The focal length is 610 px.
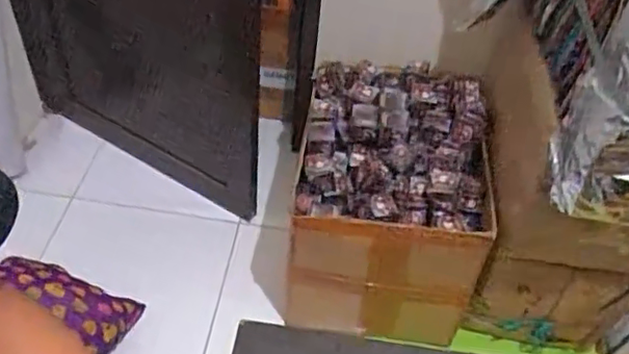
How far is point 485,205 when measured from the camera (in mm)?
1362

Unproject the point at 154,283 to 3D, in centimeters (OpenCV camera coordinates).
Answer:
(-48.0, 31.9, 183.0)

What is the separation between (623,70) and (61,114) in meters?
1.686

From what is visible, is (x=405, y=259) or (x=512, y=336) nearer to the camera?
(x=405, y=259)

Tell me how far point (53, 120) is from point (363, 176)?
45.60 inches

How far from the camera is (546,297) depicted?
1428mm

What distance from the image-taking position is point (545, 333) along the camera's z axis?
5.094ft

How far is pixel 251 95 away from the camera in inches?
64.65

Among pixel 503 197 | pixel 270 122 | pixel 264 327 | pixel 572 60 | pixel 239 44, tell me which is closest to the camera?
pixel 264 327

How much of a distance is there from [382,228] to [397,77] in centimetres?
48.4

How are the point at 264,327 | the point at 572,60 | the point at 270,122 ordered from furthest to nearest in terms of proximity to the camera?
the point at 270,122
the point at 572,60
the point at 264,327

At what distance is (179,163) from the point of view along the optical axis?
1882 mm

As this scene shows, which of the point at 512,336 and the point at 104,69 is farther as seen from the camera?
the point at 104,69

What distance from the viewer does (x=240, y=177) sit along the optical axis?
6.010ft

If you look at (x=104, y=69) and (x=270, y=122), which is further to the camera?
(x=270, y=122)

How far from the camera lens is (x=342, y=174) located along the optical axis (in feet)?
4.505

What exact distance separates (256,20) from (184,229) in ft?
2.341

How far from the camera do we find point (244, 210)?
1.877m

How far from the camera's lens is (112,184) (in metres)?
2.007

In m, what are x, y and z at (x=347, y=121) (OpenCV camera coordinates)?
(0.082, -0.137, 1.493)

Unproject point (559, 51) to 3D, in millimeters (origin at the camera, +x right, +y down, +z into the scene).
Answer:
(462, -236, 1136)

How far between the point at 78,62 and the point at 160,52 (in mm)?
329
